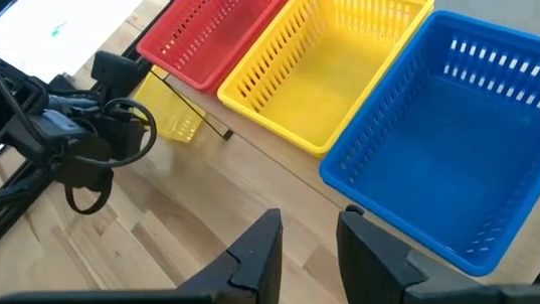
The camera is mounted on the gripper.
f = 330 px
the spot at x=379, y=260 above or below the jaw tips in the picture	below
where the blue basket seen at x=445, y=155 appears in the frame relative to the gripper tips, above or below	above
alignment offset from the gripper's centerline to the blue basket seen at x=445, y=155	right: 118 mm, then down: 24 mm
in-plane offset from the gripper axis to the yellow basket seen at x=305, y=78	right: 15 mm, then up: 25 mm
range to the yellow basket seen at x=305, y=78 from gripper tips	231 mm
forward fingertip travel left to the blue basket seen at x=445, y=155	143 mm
